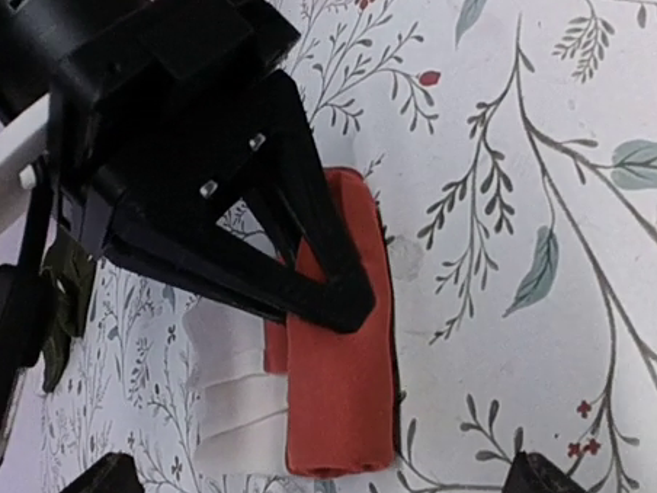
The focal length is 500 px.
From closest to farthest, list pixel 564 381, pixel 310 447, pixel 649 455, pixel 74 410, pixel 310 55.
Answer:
1. pixel 649 455
2. pixel 564 381
3. pixel 310 447
4. pixel 310 55
5. pixel 74 410

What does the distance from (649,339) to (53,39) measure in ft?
0.563

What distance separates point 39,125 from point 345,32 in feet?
0.561

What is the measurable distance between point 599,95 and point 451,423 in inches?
4.30

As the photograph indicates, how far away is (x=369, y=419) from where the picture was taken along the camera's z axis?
144 millimetres

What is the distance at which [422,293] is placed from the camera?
16.4 centimetres

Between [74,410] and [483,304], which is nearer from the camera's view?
[483,304]

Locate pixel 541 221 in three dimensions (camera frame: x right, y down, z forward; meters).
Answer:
(0.063, -0.007, 0.136)

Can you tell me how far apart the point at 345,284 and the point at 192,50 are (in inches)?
3.26

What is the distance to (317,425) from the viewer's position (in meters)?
0.143

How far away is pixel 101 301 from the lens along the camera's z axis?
424 mm

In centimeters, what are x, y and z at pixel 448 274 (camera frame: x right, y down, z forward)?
(3.9, 0.9, 15.8)

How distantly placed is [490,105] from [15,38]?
150 millimetres

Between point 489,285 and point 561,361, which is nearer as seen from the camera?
point 561,361

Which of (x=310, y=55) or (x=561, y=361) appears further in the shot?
(x=310, y=55)

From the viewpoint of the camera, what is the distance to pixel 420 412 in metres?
0.152

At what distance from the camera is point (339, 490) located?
168 mm

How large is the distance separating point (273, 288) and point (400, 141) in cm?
8.5

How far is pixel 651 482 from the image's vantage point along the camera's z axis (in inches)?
3.72

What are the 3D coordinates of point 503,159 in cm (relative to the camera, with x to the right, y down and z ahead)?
(5.6, -2.8, 15.1)

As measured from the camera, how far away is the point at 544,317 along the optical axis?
12.9 cm

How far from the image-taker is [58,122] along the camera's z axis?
98mm

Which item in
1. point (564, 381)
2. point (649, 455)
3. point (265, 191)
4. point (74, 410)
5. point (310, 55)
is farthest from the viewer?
point (74, 410)
